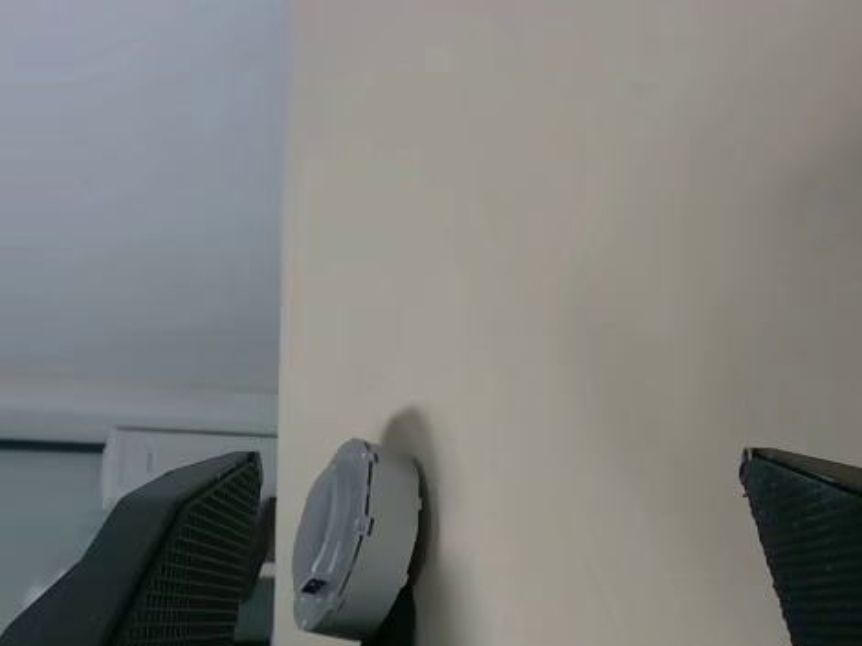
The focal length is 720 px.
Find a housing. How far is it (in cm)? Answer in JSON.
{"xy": [353, 534], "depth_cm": 31.8}
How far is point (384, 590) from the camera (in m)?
0.323
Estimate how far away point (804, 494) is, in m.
0.085
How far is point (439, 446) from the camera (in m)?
0.327
